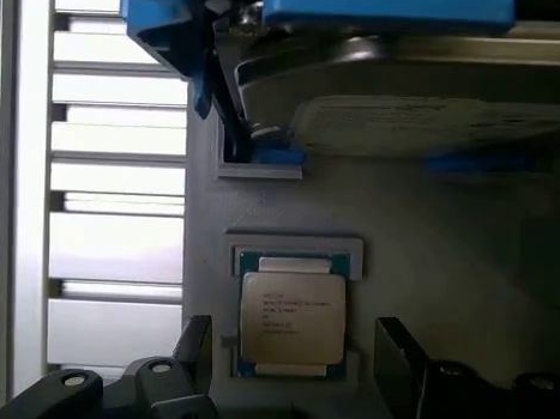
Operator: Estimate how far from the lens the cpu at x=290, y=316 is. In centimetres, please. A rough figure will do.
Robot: 19
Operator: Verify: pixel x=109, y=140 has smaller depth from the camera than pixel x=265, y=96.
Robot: no
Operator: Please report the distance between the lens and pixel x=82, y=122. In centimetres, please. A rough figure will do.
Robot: 20
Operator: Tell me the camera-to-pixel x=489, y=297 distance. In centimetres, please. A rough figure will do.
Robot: 21
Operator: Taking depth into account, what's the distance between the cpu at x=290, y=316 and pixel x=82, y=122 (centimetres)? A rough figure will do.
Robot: 12
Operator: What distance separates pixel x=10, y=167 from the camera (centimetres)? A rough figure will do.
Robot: 20
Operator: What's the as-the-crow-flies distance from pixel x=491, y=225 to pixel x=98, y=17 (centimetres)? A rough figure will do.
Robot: 19
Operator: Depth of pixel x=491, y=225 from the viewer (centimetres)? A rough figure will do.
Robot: 20
